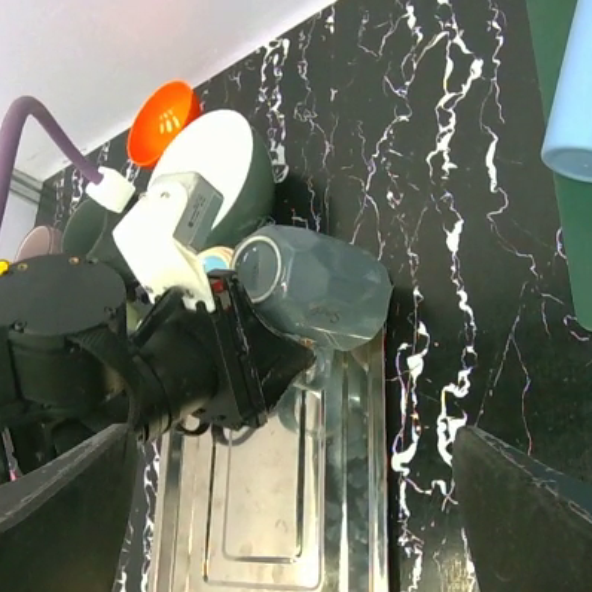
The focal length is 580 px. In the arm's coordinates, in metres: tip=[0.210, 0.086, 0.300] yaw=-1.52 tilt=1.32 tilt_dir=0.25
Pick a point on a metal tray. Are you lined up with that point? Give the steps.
Metal tray: at (269, 571)
Going straight down, the gripper lands at: (577, 530)
Offset right in the image ≈ -0.247 m
Offset up in the image ≈ -0.016 m
Image right, in the arm's axes = (cos(yaw), sin(yaw)) = (cos(-1.52), sin(-1.52)) = (0.051, -0.999)
Image up, in the arm's axes = (-sin(yaw), cos(yaw)) = (0.999, 0.051)
Move = offset right · image right + offset up · image up = -0.247 · (0.051, -0.999) + (-0.016) · (0.999, 0.051) = (-0.029, 0.246) m
New position = tip + move = (0.210, 0.086) + (-0.029, 0.246) = (0.181, 0.332) m
Distance to move = √((-0.029)² + 0.246²) = 0.248 m
Lined up (within 0.02 m)? 0.248 ≥ 0.02, so no
